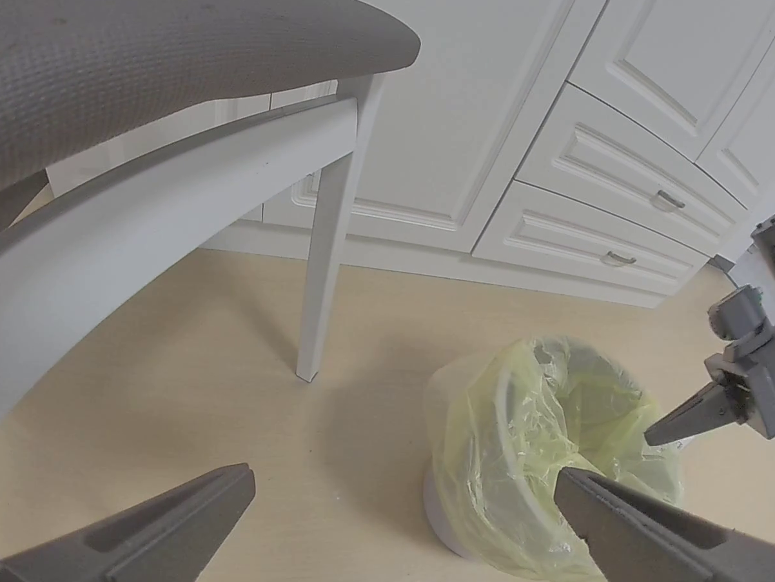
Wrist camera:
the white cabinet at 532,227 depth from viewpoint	633 mm
